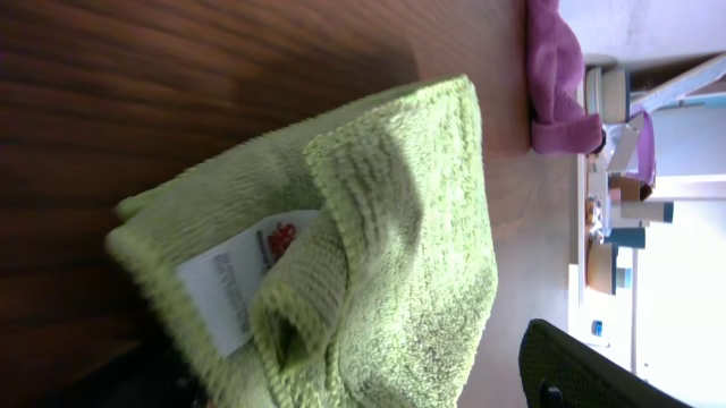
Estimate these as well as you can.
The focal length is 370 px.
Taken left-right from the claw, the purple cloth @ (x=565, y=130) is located 24 cm to the right.
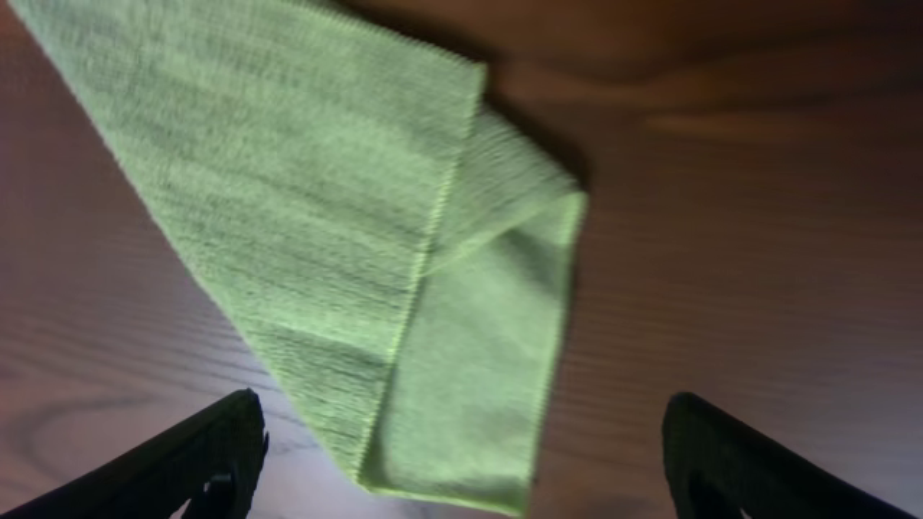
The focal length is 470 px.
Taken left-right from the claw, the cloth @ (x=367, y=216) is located 4 cm to the left.
